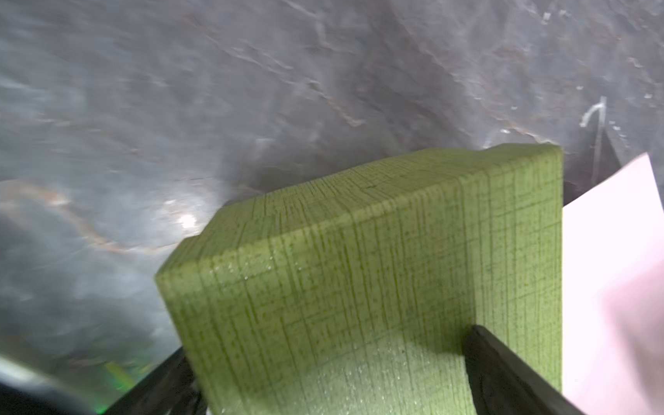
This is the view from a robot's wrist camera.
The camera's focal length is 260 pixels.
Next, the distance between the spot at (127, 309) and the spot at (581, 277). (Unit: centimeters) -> About 31.4 centimeters apart.
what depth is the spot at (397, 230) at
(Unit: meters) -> It's about 0.073 meters away.
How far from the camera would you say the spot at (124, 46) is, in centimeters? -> About 11.1 centimeters.
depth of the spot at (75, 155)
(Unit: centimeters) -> Close to 11.7 centimeters.
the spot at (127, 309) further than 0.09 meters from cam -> Yes.
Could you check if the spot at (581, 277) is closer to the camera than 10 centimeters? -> No.
